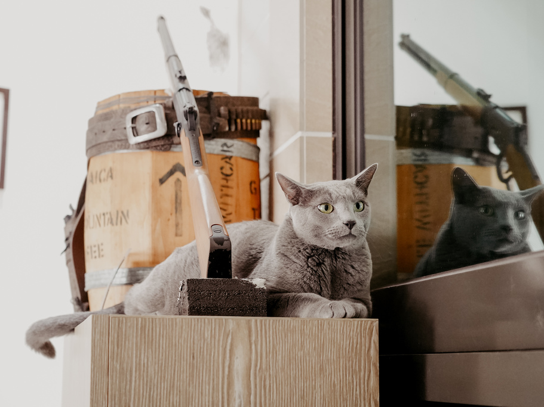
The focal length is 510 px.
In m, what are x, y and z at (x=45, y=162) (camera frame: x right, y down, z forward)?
(-0.90, -0.16, 2.03)

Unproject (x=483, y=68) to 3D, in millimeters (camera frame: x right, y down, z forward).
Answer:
(321, -205, 784)

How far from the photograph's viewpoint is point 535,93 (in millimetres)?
663

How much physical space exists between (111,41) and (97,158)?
936 millimetres

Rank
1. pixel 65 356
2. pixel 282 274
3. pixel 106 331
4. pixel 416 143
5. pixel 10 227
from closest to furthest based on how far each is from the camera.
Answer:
pixel 106 331, pixel 282 274, pixel 416 143, pixel 65 356, pixel 10 227

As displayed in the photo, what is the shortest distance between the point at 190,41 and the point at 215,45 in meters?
0.10

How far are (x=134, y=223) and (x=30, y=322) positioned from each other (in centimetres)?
95

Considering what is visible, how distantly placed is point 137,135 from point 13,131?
1.00m

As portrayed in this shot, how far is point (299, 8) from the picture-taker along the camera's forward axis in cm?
132

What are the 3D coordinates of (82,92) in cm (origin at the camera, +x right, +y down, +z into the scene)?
(-77, -46, 208)

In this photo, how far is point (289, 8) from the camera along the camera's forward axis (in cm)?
140

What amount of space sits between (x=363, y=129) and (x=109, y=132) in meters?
0.65

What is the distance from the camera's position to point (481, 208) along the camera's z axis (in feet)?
2.61

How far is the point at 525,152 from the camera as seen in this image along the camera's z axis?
68cm

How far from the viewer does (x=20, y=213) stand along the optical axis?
1977 millimetres

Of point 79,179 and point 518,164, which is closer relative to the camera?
point 518,164

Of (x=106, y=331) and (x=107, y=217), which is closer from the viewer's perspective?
(x=106, y=331)

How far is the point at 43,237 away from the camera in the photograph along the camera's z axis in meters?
1.99

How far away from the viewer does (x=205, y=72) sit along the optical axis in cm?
208

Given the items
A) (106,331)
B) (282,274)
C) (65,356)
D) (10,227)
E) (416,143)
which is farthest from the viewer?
(10,227)

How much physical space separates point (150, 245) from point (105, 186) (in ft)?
0.66

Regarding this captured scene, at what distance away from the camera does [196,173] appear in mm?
1014

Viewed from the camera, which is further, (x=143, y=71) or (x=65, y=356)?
(x=143, y=71)
